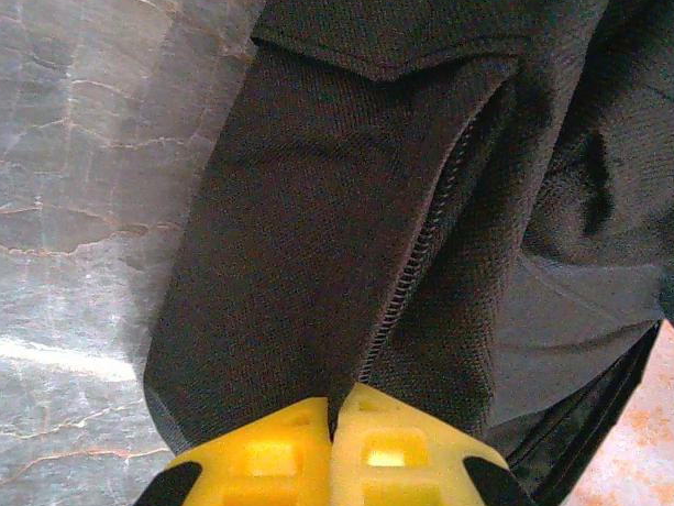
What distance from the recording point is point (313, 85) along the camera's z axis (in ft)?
0.449

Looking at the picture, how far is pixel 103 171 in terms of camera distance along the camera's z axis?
154mm

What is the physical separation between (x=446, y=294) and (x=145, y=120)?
0.406ft

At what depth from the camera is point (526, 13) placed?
9.3cm

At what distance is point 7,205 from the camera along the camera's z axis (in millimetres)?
141

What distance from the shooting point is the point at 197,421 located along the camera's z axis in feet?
0.441

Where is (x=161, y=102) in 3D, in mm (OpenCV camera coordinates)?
(-65, -56, 158)

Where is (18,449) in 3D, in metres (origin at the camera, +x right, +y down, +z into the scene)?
(-0.127, 0.078, 0.168)

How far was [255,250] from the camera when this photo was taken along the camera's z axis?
13.9 cm

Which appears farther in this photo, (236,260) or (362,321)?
(236,260)

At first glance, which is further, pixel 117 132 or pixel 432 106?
pixel 117 132

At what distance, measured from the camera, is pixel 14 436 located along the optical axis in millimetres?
166

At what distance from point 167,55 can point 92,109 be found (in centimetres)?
3.3

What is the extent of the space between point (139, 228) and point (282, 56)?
85mm

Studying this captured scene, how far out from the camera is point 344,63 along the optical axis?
0.418ft

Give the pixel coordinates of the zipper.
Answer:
(416, 260)

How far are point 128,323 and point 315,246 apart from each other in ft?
0.323
